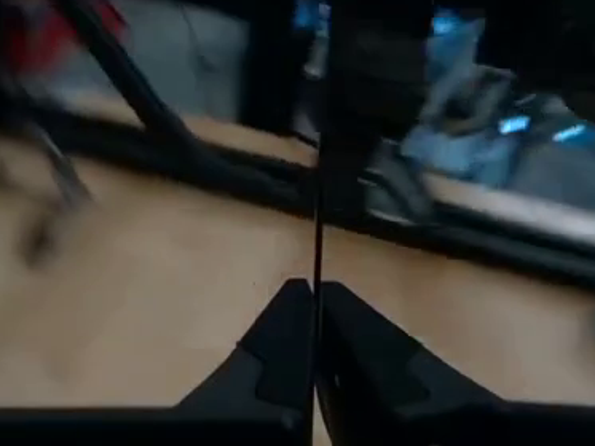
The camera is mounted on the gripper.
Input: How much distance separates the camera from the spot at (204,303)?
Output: 344 millimeters
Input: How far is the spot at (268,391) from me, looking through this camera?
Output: 63 millimeters
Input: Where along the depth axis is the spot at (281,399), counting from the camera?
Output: 62 millimeters
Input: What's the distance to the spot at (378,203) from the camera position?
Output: 454 millimeters
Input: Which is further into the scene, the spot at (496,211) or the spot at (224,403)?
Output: the spot at (496,211)
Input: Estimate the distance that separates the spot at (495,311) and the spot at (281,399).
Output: 374 millimeters
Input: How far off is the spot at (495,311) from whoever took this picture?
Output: 401 millimeters
